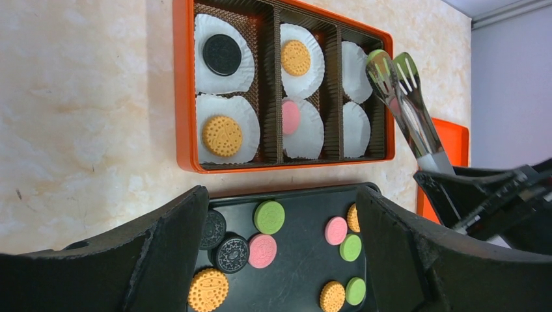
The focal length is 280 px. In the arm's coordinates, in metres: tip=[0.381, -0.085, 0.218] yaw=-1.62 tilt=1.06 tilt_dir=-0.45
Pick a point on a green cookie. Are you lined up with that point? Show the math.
Green cookie: pixel (375, 57)
Where the gripper would land if it went straight down: (179, 182)
Offset right in the image ≈ 0.229 m
Offset up in the image ≈ 0.167 m
Image right, in the arm's axes = (cos(yaw), sin(yaw)) = (cos(-1.62), sin(-1.62)) = (-0.049, -0.999)
Image up, in the arm's axes = (-sin(yaw), cos(yaw)) = (0.999, -0.049)
Move = offset right × image right + offset up × image up = 0.229 × (-0.049, -0.999) + 0.167 × (0.999, -0.049) = (0.156, -0.237) m
Target = tip + move = (0.381, -0.085) + (0.156, -0.237) = (0.537, -0.322) m
Distance to move = √(0.156² + (-0.237)²) = 0.284 m
Lined up (within 0.02 m)? 0.284 ≥ 0.02, so no
